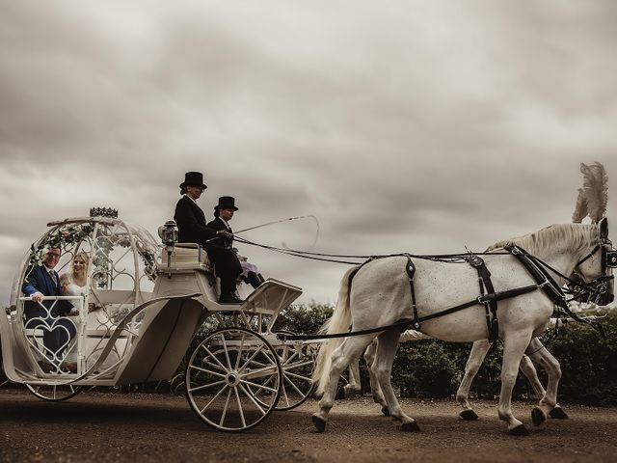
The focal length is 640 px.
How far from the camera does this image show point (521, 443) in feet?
20.0

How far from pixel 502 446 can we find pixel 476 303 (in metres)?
1.44

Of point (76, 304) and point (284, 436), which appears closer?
point (284, 436)

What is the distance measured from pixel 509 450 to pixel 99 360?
13.9ft

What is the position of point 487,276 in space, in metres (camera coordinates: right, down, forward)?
(1.89, 0.47, 6.79)

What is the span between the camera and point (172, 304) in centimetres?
695

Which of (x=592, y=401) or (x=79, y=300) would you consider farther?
(x=592, y=401)

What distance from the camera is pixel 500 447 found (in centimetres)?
582

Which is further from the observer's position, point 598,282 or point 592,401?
point 592,401

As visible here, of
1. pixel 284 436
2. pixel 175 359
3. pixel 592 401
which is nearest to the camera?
pixel 284 436

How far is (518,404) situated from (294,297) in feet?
15.0

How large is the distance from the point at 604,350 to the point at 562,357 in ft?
2.35

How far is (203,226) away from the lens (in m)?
7.56

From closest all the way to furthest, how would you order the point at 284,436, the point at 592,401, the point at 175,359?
the point at 284,436
the point at 175,359
the point at 592,401

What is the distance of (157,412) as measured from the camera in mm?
8336

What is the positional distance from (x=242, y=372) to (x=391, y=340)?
171 centimetres

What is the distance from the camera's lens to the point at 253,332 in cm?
662

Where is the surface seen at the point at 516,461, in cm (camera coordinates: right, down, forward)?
(159, 176, 494)

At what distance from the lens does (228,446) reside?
18.7ft

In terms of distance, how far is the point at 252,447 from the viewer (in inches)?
226

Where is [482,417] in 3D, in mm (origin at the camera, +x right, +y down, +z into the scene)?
(2241, 2390, 8297)

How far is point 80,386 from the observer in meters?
7.56

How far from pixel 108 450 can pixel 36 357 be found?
268 centimetres
